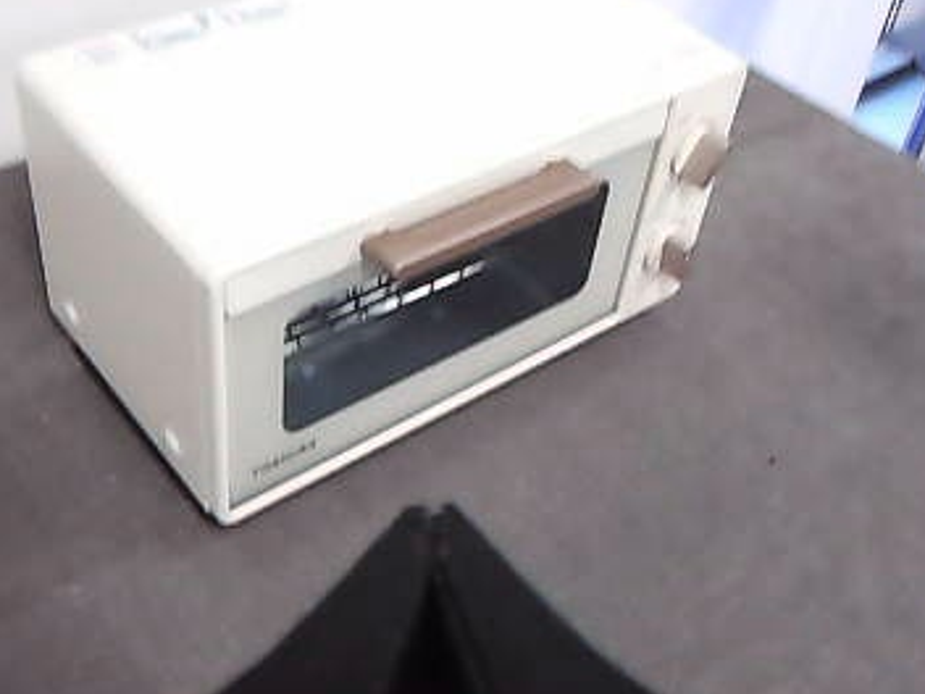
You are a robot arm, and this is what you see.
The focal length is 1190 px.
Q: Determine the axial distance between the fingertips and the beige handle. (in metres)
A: 0.425 metres
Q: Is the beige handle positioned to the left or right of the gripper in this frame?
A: left
